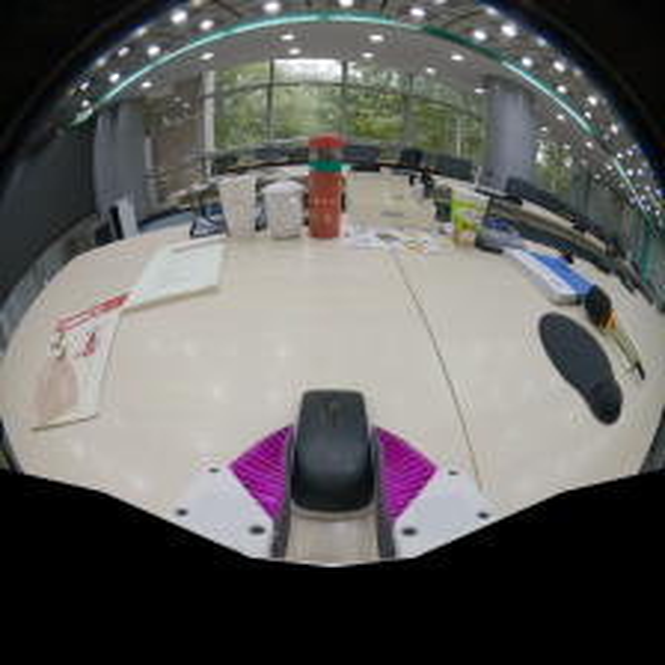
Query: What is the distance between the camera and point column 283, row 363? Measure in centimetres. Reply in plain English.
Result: Along the camera's viewing axis, point column 283, row 363 is 25.9 centimetres out.
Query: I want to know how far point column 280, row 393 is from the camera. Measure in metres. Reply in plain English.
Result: Looking through the camera, point column 280, row 393 is about 0.231 metres away.
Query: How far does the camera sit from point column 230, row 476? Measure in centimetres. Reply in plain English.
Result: From where the picture was taken, point column 230, row 476 is about 9.1 centimetres away.
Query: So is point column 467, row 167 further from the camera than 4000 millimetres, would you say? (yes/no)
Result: no
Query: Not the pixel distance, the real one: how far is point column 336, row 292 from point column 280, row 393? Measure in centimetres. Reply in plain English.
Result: The real-world distance between point column 336, row 292 and point column 280, row 393 is approximately 17.8 centimetres.
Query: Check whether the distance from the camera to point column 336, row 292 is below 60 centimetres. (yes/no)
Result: yes
